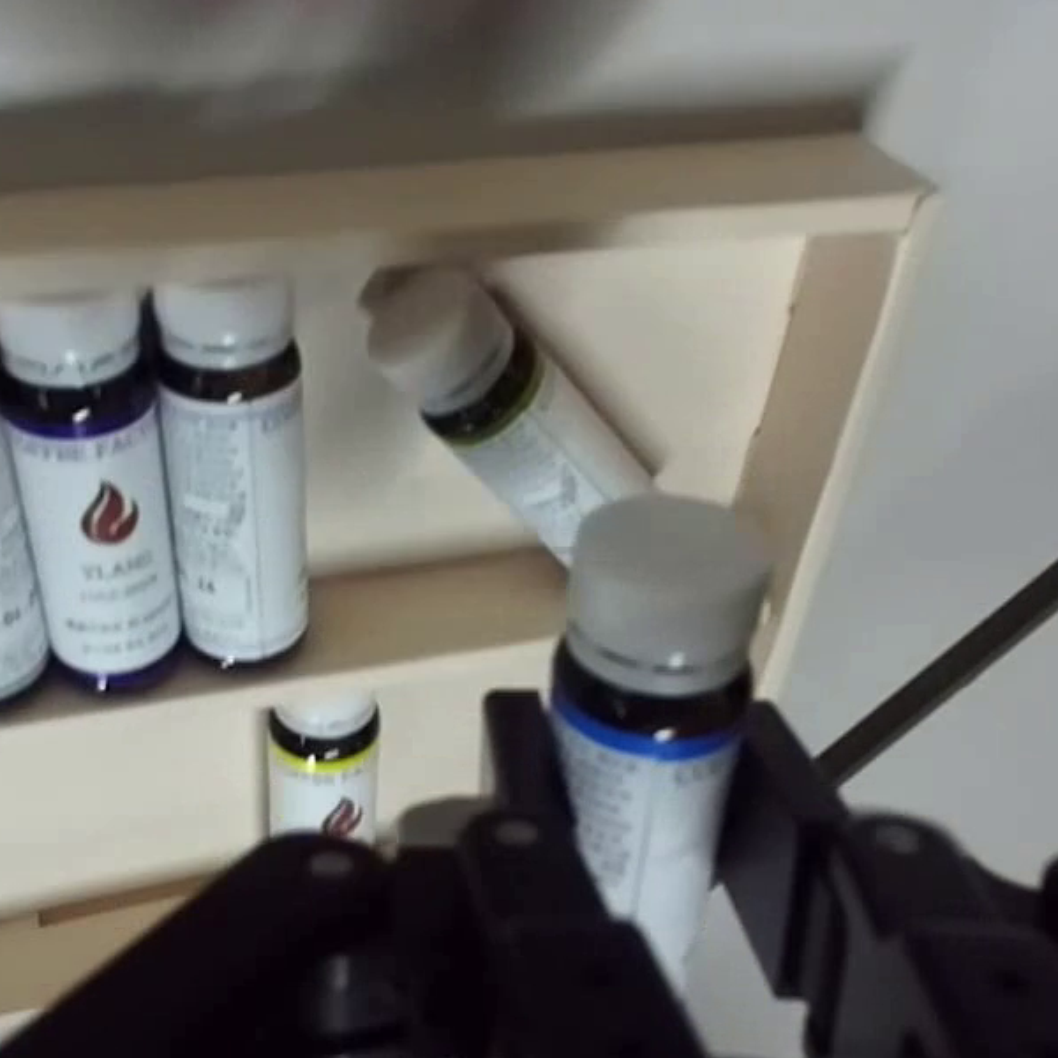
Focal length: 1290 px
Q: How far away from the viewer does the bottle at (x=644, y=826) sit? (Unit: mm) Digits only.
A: 159
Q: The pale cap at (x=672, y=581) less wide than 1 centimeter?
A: No.
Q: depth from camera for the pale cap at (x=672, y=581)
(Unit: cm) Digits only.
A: 14.8
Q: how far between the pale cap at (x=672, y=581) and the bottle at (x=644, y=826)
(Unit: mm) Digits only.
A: 31
